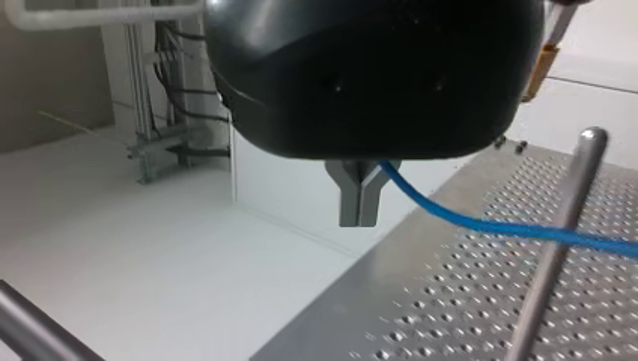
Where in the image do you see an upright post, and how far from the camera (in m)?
(545,276), 0.235 m

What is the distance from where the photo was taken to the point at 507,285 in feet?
1.188

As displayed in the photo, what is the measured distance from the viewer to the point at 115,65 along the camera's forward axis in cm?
228.7

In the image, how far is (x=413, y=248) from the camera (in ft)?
1.303

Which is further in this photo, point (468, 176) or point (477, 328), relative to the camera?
point (468, 176)

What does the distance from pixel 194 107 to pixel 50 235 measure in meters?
0.778

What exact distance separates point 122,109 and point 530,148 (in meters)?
2.212

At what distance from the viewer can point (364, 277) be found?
1.163ft

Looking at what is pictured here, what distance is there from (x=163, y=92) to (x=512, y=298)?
186.2 centimetres

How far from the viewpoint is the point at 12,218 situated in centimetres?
160.0

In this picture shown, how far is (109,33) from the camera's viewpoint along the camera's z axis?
2.220 metres

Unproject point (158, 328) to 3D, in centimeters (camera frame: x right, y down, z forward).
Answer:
(-42.9, 34.7, 118.8)

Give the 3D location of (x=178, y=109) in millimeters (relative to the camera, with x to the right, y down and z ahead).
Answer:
(-620, -365, 1945)

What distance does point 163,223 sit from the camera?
164.3 centimetres

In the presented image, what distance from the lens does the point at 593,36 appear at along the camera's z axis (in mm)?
1115

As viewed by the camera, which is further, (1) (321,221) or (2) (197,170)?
(2) (197,170)

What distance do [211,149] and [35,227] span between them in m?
0.743

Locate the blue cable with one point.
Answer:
(519,227)
